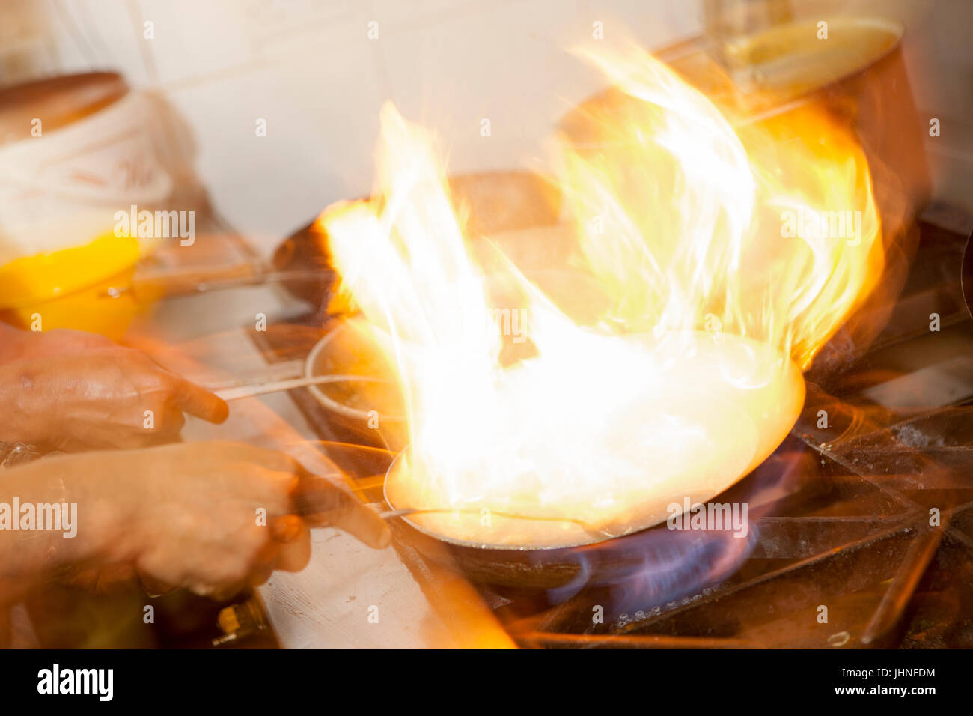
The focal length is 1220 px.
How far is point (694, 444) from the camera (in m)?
0.91
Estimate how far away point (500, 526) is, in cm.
85.8
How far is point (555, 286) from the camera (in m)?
1.16
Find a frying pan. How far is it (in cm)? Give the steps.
Pixel: (551, 536)
Opposite edges: (400, 517), (781, 438)
Apparent size = sqrt((781 - 400)^2 + (517 - 438)^2) = 389 px
Actual size ≈ 26.0 cm
Depth = focal length * actual size / apparent size = 1220 * 26.0 / 389 = 81.5 cm
